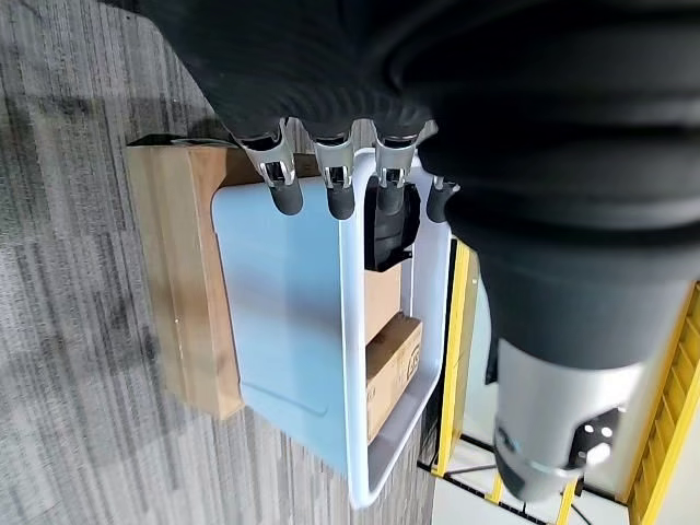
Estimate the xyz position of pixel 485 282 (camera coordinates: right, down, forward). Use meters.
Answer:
(0.026, 0.000, 0.070)

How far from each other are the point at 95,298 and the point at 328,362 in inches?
15.20

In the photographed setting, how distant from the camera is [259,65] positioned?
0.232ft

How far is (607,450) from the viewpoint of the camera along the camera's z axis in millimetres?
67

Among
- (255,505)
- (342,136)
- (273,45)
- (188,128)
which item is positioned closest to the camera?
(273,45)

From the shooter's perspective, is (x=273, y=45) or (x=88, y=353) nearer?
(x=273, y=45)

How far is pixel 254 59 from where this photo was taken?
69 mm

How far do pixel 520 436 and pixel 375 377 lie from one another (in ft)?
1.497

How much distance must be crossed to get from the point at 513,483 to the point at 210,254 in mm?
491

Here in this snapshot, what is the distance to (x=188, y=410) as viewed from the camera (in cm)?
69.6

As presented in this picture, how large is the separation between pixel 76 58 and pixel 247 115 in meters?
0.565

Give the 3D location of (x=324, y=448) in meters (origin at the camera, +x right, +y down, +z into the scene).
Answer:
(-0.047, 0.238, 0.493)

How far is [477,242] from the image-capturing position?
0.064 meters

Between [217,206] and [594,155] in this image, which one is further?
[217,206]

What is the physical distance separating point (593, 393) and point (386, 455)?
0.547 m

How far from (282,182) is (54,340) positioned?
1.802ft

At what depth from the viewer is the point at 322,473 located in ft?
3.798

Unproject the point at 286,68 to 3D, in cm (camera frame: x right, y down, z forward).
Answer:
(-1.5, -4.5, 7.0)

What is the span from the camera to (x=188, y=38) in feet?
0.218

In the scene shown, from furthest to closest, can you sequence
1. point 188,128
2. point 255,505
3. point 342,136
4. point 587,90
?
1. point 255,505
2. point 188,128
3. point 342,136
4. point 587,90

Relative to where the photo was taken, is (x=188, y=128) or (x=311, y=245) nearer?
(x=311, y=245)

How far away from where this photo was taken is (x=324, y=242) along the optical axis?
1.259 feet

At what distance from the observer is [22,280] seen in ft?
1.487
